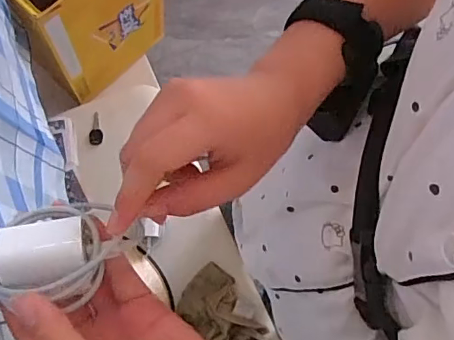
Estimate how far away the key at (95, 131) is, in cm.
82.7
